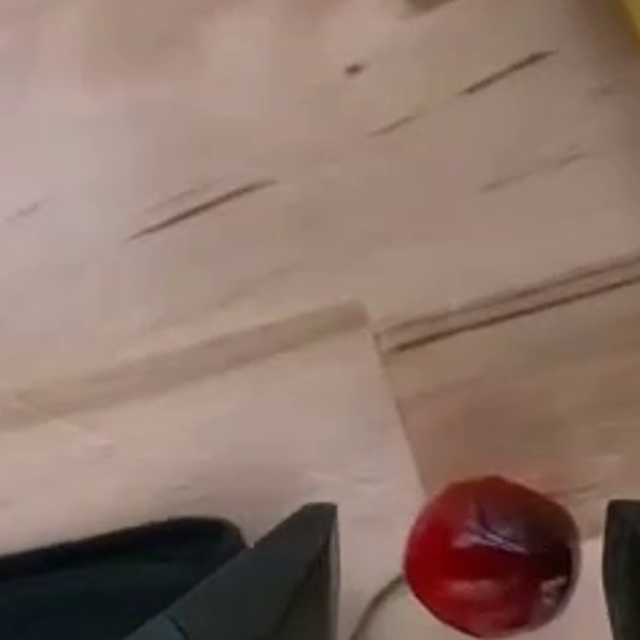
the small dark red berry at (490, 557) distance from viewpoint (millimeters) ... 110
the small dark red berry at (490, 557)_width (millimeters) ... 22
